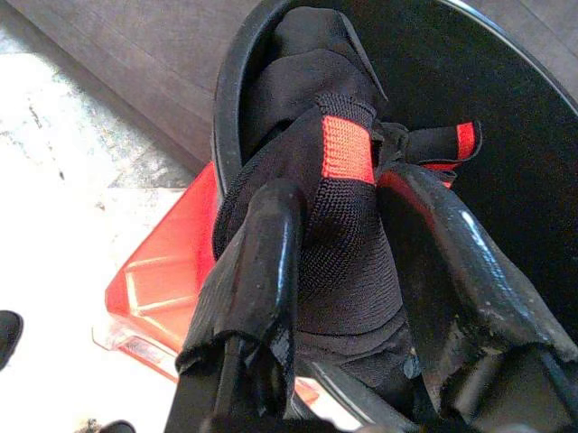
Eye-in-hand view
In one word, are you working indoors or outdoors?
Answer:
Indoors
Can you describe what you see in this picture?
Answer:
My two black gripper fingers are around a black fabric item with red accents, at a rounded black container, with a shiny red object on the left.
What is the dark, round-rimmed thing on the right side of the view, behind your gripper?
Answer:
A black container
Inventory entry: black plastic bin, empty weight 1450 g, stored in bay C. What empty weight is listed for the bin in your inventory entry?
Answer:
The listed empty weight is 1450 g.
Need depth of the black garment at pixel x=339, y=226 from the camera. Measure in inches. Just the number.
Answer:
3.9
